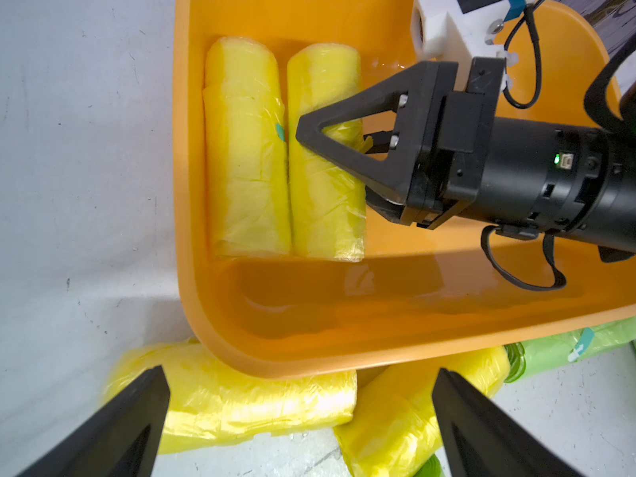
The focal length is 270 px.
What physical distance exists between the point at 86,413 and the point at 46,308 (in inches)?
2.64

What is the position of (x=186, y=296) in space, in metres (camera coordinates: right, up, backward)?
(-0.062, -0.025, -0.125)

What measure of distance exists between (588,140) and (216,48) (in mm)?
212

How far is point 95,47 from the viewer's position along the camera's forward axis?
0.20 meters

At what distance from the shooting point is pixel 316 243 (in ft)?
0.55

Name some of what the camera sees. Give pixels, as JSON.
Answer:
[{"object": "storage box", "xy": [223, 322]}]

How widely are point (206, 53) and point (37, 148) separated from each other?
133 mm

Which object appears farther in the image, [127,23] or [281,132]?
[127,23]

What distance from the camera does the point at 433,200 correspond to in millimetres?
145

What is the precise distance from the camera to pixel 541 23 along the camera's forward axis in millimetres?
237

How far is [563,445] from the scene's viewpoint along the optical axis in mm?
244

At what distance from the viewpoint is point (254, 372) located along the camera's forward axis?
0.13m

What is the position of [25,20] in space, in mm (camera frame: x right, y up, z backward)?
(-216, 151, -190)

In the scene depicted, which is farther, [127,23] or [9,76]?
[127,23]

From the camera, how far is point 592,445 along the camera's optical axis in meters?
0.25

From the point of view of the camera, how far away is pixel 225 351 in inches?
4.94

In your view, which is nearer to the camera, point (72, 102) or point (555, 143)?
point (555, 143)

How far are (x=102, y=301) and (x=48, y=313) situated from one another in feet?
0.10
